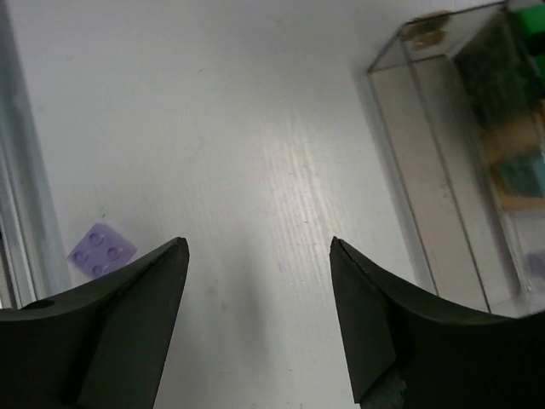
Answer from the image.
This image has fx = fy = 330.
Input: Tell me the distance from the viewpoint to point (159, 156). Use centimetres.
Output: ~26.2 centimetres
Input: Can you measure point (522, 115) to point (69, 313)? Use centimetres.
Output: ~29.6 centimetres
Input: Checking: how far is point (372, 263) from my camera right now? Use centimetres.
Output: ~11.3 centimetres
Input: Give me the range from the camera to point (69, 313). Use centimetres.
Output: ~6.6 centimetres
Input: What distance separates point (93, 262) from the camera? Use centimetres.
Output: ~23.4 centimetres
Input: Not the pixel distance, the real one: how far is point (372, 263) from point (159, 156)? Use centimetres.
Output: ~20.2 centimetres
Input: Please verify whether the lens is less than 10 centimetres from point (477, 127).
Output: No
